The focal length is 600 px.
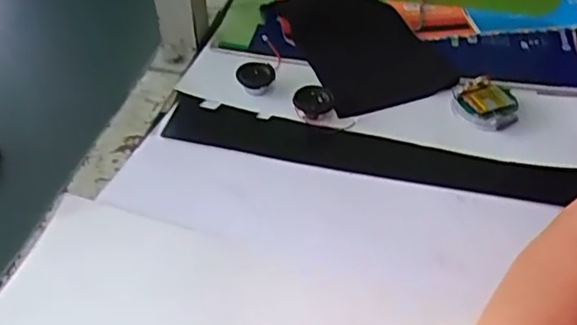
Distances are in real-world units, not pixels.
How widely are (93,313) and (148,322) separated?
41 millimetres

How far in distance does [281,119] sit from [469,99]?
0.17 m

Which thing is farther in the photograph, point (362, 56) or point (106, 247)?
point (362, 56)

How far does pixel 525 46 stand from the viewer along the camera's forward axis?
0.64m

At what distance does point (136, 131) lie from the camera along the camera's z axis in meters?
0.54

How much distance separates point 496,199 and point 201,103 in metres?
0.28

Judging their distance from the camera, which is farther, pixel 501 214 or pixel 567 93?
pixel 567 93

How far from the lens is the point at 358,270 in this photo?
490 mm

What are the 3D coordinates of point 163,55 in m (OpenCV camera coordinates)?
(-0.129, -0.111, 0.627)

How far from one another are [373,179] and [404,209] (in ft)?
0.11

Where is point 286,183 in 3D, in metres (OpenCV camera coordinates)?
(-0.002, 0.018, 0.496)

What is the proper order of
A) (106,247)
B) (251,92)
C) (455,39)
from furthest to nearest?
(455,39)
(251,92)
(106,247)

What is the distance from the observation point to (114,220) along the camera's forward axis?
1.524 feet

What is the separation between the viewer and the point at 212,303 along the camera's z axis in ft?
1.55

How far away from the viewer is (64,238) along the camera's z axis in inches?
17.76

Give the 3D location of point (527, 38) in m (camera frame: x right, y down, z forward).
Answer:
(0.257, -0.133, 0.649)

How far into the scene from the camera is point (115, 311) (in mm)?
452

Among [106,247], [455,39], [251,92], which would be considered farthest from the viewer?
[455,39]

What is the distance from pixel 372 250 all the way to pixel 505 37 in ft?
1.02

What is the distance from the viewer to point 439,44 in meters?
0.65

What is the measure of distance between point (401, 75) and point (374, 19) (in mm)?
102

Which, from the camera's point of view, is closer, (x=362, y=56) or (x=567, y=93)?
(x=567, y=93)

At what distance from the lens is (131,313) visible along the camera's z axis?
456mm
